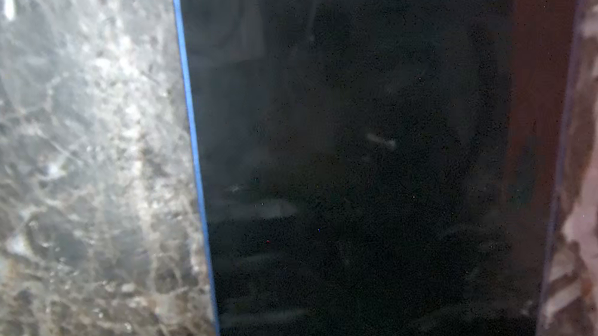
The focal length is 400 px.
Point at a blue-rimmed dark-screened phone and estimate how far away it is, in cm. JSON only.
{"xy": [378, 21], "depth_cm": 7.7}
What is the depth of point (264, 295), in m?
0.095
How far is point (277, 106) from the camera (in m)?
0.083
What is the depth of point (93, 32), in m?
0.079
